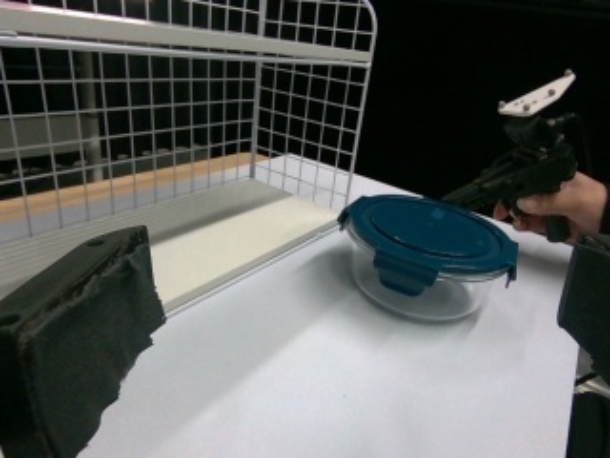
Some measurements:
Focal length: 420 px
Between pixel <378, 342> and the container at <429, 237>, what's the distance?
Answer:
10.6 cm
depth of the container at <429, 237>
Answer:
36.4 cm
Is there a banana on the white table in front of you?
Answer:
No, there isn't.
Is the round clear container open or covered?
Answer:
Covered with its lid.
Compute the depth of pixel <187, 216> in camera coordinates.
Answer:
44.4 cm
Please report the distance between the lens and pixel <378, 342>.
Answer:
32.0 cm
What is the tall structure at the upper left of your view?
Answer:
It is a wire-grid rack with shelves.
